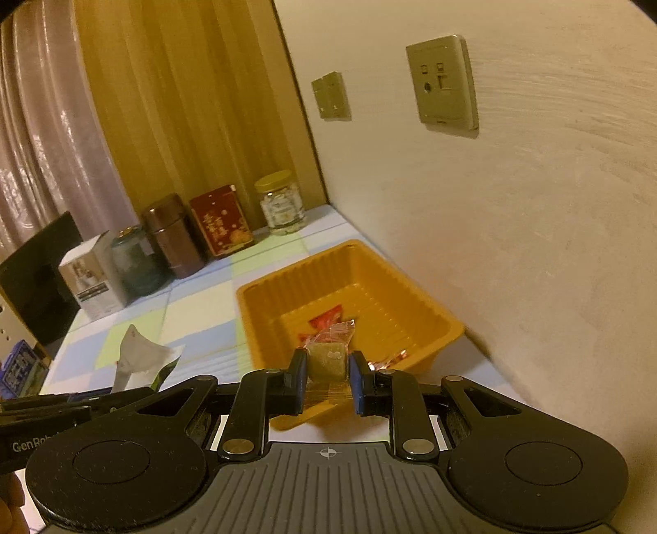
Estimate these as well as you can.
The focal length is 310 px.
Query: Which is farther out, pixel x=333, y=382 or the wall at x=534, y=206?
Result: Farther: the wall at x=534, y=206
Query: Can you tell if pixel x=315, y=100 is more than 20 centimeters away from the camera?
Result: Yes.
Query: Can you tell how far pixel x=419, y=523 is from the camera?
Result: It's about 3.7 centimeters away.
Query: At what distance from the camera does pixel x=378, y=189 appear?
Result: I'd estimate 47.7 centimeters.
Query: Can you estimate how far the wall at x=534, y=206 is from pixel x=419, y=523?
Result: I get 22.9 centimeters.
